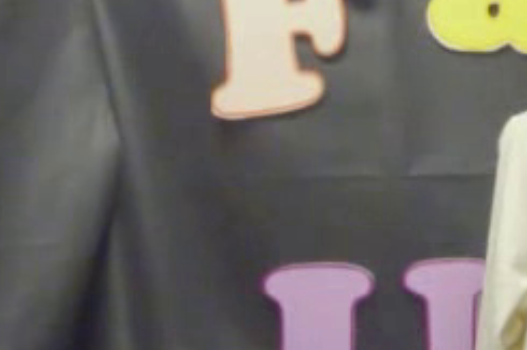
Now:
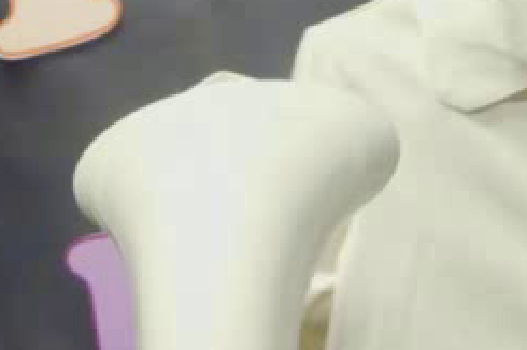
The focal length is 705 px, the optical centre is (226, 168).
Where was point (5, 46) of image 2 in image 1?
[222, 107]
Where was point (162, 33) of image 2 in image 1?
[354, 108]
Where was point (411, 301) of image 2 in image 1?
out of view
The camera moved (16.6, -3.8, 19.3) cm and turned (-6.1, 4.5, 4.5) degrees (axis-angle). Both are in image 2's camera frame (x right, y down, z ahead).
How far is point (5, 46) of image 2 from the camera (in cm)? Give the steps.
Same point in image 1: (222, 107)
Lens distortion: too large to triangulate
Depth ≈ 80.6 cm
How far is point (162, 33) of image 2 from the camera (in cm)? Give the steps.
Same point in image 1: (354, 108)
Lens distortion: too large to triangulate
Depth ≈ 78.4 cm
